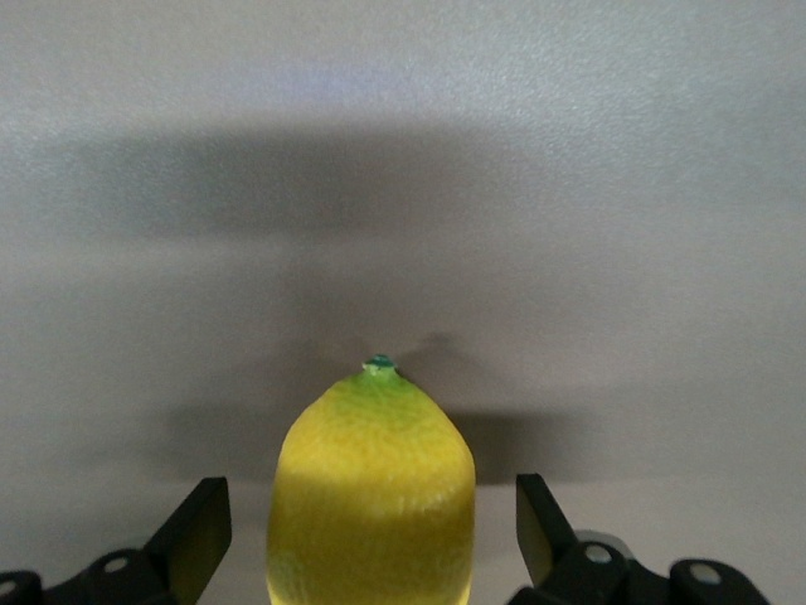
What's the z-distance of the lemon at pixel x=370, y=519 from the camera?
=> Its depth is about 116 mm.
